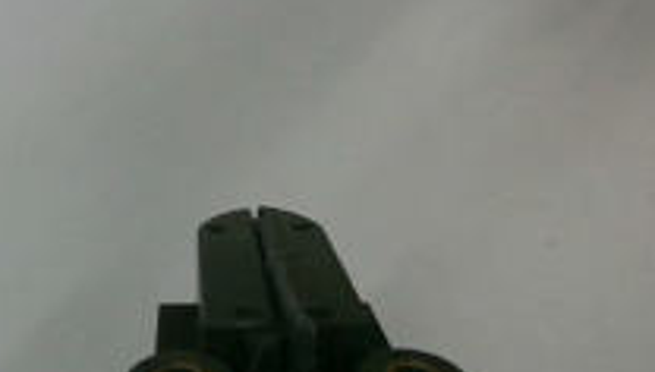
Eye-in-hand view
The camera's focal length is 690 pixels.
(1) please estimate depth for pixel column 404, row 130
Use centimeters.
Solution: 17.5 centimeters
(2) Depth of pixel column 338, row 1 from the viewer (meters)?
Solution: 0.191 meters
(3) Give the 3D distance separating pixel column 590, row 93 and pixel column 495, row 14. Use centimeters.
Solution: 3.1 centimeters
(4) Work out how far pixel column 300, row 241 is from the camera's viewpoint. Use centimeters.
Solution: 10.3 centimeters
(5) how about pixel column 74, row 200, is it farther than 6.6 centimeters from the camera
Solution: Yes
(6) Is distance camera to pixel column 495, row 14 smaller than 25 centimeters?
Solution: Yes
